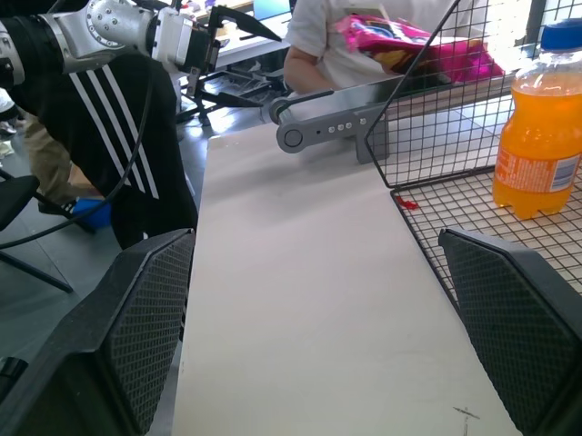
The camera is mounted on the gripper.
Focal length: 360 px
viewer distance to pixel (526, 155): 29.2 centimetres.
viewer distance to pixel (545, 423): 6.3 centimetres.
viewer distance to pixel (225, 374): 26.0 centimetres.
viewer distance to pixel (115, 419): 6.1 centimetres.
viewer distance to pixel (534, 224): 31.7 centimetres.
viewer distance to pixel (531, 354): 6.5 centimetres.
